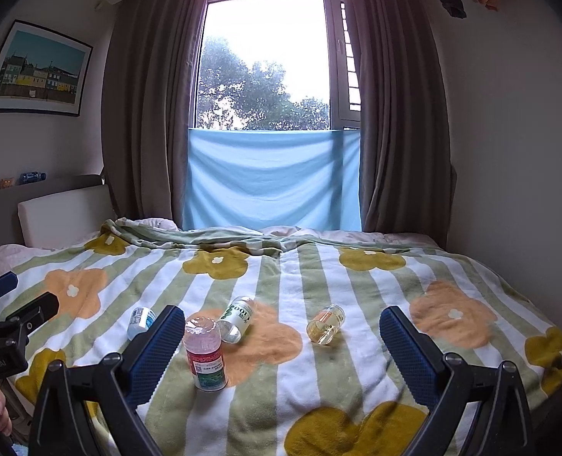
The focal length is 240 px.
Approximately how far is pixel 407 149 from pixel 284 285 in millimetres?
1006

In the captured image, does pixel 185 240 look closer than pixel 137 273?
No

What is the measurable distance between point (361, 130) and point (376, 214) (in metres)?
0.473

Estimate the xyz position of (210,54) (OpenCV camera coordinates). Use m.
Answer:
(-0.461, -1.147, 1.190)

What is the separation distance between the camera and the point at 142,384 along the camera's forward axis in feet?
0.202

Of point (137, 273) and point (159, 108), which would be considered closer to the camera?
point (137, 273)

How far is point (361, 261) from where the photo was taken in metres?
0.764

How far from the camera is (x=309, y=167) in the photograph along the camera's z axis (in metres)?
1.350

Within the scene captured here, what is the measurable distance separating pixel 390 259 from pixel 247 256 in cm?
51.4

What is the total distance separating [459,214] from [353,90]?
969 millimetres

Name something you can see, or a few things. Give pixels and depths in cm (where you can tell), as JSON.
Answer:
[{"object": "blue-labelled cup", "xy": [142, 321], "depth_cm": 41.1}, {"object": "red-labelled cup", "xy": [205, 353], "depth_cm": 30.3}, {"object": "clear orange-tinted cup", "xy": [326, 323]}, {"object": "green-labelled cup", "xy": [237, 317], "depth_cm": 46.2}]

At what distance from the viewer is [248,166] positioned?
1.345 m

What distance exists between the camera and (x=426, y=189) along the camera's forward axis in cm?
116.9

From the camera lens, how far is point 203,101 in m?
1.277

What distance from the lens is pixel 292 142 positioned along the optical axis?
4.329 ft

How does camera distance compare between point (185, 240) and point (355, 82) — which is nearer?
point (185, 240)

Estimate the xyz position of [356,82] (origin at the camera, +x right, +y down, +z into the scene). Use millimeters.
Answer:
(472, -923, 1230)

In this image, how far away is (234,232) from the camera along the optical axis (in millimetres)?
1003
